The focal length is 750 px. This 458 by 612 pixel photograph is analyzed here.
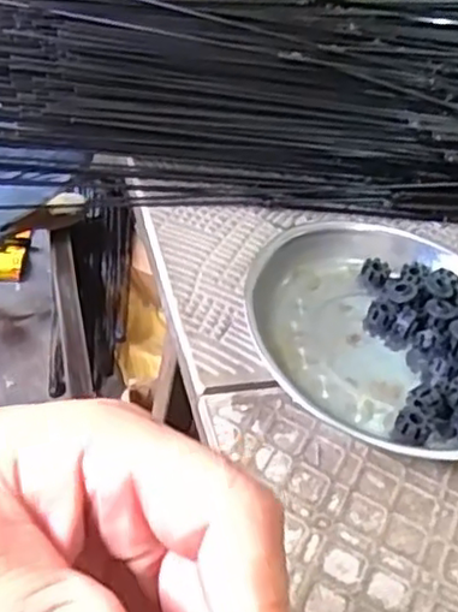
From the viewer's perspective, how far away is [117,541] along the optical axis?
17.7 cm

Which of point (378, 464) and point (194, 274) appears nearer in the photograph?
point (378, 464)

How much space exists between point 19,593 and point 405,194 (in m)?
0.487

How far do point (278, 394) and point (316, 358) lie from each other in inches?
1.45

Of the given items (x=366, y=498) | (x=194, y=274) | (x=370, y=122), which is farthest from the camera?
(x=370, y=122)

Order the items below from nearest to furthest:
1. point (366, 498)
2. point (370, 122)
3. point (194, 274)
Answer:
point (366, 498), point (194, 274), point (370, 122)

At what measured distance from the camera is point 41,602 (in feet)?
0.513

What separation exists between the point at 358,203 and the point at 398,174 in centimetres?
4.1

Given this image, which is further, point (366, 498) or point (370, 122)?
point (370, 122)

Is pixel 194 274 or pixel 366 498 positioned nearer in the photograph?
pixel 366 498

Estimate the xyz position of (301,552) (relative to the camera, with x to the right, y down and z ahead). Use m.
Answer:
(0.033, 0.109, 0.357)

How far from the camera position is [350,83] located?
1.973 feet

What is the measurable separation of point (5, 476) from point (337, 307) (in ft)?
1.105

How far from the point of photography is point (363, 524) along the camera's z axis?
37.4cm

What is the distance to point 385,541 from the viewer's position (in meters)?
0.369

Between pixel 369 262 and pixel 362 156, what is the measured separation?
4.77 inches

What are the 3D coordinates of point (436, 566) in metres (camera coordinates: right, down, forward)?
(0.097, 0.118, 0.365)

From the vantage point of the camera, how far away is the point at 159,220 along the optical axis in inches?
20.51

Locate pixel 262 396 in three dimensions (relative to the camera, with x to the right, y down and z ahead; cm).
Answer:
(1.9, 4.7, 42.2)

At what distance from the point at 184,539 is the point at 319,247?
1.177 feet

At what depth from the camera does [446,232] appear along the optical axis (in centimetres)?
58.2

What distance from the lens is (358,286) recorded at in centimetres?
50.4

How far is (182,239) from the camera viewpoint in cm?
51.2
